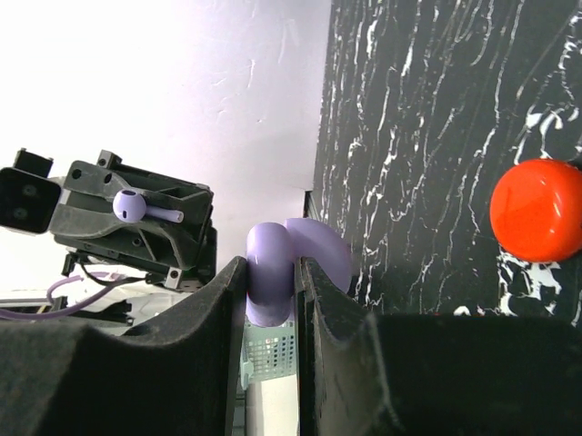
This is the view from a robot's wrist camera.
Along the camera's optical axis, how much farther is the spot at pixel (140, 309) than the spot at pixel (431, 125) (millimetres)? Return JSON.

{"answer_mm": 263}

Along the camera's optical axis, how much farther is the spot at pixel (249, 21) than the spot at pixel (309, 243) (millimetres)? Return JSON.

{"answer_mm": 502}

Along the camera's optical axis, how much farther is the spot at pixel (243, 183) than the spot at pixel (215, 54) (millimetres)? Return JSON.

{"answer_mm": 153}

